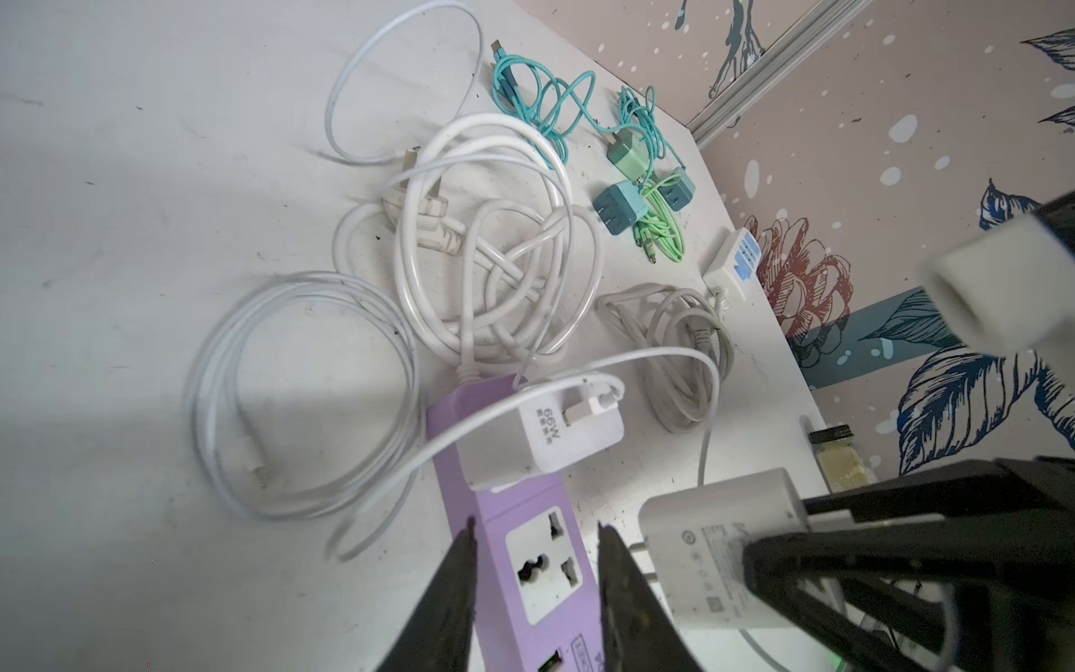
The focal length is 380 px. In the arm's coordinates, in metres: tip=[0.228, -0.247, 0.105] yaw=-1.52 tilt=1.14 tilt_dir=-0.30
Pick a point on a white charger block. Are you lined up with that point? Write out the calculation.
White charger block: at (700, 523)
Going straight down, the gripper lands at: (394, 561)
Offset right in the picture ≈ 0.086 m
Offset up in the picture ≈ 0.010 m
Picture right, in the arm's axes = (cos(yaw), sin(yaw)) = (cos(-1.52), sin(-1.52)) = (0.051, -0.999)
Picture up, in the arm's axes = (-sin(yaw), cos(yaw)) = (0.999, 0.051)
Move = offset right · picture right + offset up · picture up = 0.086 · (0.051, -0.999) + 0.010 · (0.999, 0.051) = (0.014, -0.085) m
New position = tip + move = (0.228, -0.247) + (0.014, -0.085) = (0.242, -0.332) m
Distance to move = √(0.014² + (-0.085)²) = 0.086 m
Lined up (within 0.02 m)? 0.086 ≥ 0.02, so no
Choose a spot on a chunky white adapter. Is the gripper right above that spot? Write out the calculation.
Chunky white adapter: at (569, 423)
Going straight down, the gripper lands at: (394, 561)
Offset right in the picture ≈ 0.027 m
Offset up in the picture ≈ 0.039 m
Picture right, in the arm's axes = (cos(yaw), sin(yaw)) = (cos(-1.52), sin(-1.52)) = (0.051, -0.999)
Picture up, in the arm's axes = (-sin(yaw), cos(yaw)) = (0.999, 0.051)
Move = offset right · picture right + offset up · picture up = 0.027 · (0.051, -0.999) + 0.039 · (0.999, 0.051) = (0.040, -0.025) m
New position = tip + move = (0.228, -0.247) + (0.040, -0.025) = (0.268, -0.272) m
Distance to move = √(0.040² + (-0.025)²) = 0.047 m
Lined up (within 0.02 m)? 0.047 ≥ 0.02, so no
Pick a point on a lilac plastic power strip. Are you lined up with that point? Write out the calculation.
Lilac plastic power strip: at (557, 645)
Going straight down, the gripper lands at: (394, 561)
Offset right in the picture ≈ 0.064 m
Offset up in the picture ≈ -0.028 m
Picture right, in the arm's axes = (cos(yaw), sin(yaw)) = (cos(-1.52), sin(-1.52)) = (0.051, -0.999)
Picture up, in the arm's axes = (-sin(yaw), cos(yaw)) = (0.999, 0.051)
Move = offset right · picture right + offset up · picture up = 0.064 · (0.051, -0.999) + (-0.028) · (0.999, 0.051) = (-0.025, -0.065) m
New position = tip + move = (0.228, -0.247) + (-0.025, -0.065) = (0.203, -0.312) m
Distance to move = √((-0.025)² + (-0.065)²) = 0.070 m
Lined up (within 0.02 m)? 0.070 ≥ 0.02, so no
